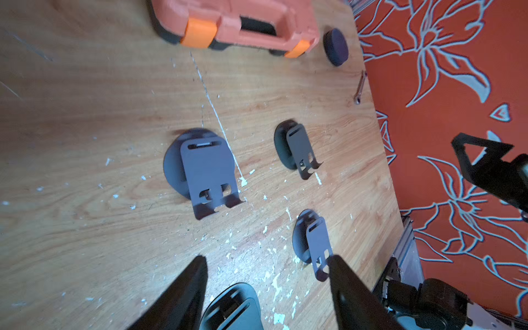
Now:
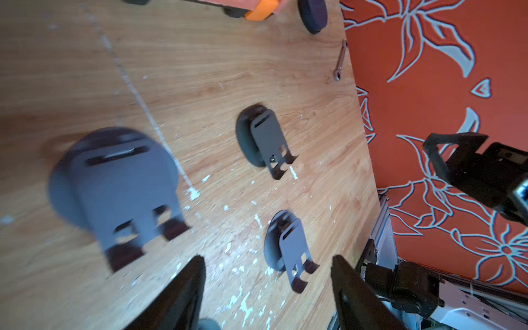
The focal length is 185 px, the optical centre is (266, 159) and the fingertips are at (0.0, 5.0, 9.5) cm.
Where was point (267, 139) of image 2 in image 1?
[298, 146]
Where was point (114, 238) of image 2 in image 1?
[199, 200]
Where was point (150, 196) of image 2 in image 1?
[218, 175]
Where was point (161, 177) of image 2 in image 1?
[225, 164]
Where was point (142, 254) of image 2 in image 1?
[215, 212]
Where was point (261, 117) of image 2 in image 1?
[293, 129]
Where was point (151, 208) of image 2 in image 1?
[219, 184]
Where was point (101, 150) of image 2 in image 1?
[195, 140]
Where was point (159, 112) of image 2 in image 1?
[225, 120]
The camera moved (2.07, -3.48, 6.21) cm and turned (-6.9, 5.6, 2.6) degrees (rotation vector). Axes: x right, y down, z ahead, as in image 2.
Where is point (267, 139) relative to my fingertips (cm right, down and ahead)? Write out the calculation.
In image 1: (298, 146)
Lens distortion: small
With the camera's turn undone = (298, 146) rotated by (6.9, -5.6, -2.6) degrees = (279, 123)
Parallax in y = 123 - 139 = -16 px
Pixels from centre = 123 - 159 = -36 px
Depth = (focal length * move down - pixels from centre * move ahead) / parallax = (185 * (-3.48) - (-36) * 6.21) / (-16) = (-643.8 - (-223.56)) / (-16) = -420.24 / (-16) = 26.3 cm
Right of the camera: about 0.0 cm
Down from the camera: about -2.7 cm
Offset = (right, down, depth) - fingertips = (0.0, -2.7, 26.3) - (0.0, 5.0, 9.5) = (0.0, -7.7, 16.8) cm
Between the fingers? no
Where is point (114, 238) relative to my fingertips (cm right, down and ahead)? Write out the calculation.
In image 1: (199, 200)
Lens distortion: small
With the camera's turn undone = (199, 200) rotated by (6.9, -5.6, -2.6) degrees = (181, 182)
Parallax in x = 181 - 114 = 67 px
Pixels from centre = 181 - 266 = -85 px
Depth = (focal length * move right - pixels from centre * move ahead) / parallax = (185 * 2.07 - (-85) * 6.21) / 67 = (382.95 - (-527.85)) / 67 = 910.8 / 67 = 13.6 cm
Right of the camera: about -11.3 cm
Down from the camera: about 5.5 cm
Offset = (right, down, depth) - fingertips = (-11.3, 5.5, 13.6) - (0.0, 5.0, 9.5) = (-11.3, 0.5, 4.1) cm
Between the fingers? no
